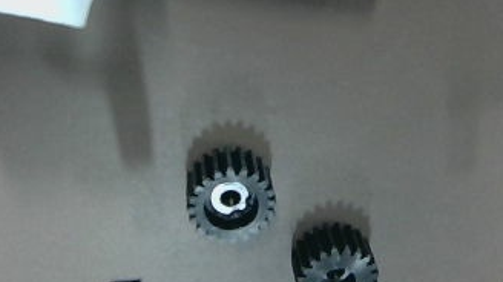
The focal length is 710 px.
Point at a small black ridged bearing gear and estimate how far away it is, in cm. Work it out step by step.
Position in the image: (227, 187)
Endpoints: (231, 147), (231, 239)
Apparent span = 239 − 147 = 92 px
Physical span ≈ 2.5 cm
Depth = focal length × physical span ÷ apparent span = 710 × 2.5 ÷ 92 = 19.3 cm
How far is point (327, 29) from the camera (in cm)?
18.1
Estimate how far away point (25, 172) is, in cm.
18.6
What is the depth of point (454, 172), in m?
0.20
